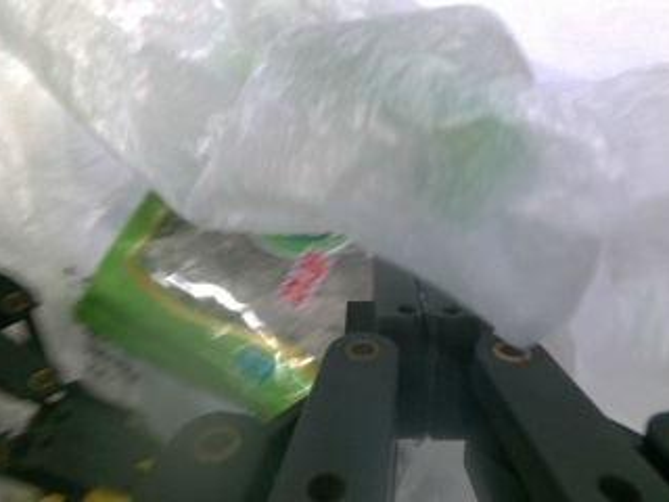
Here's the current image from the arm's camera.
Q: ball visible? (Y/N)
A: N
Q: What's the distance to the green packet at pixel (208, 304) from the camera position? No need to be exact.
A: 5 in from the camera.
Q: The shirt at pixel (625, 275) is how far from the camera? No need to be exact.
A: I can't tell, because I don't see any shirt.
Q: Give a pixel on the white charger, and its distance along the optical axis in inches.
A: This image doesn't seem to have a white charger in it.
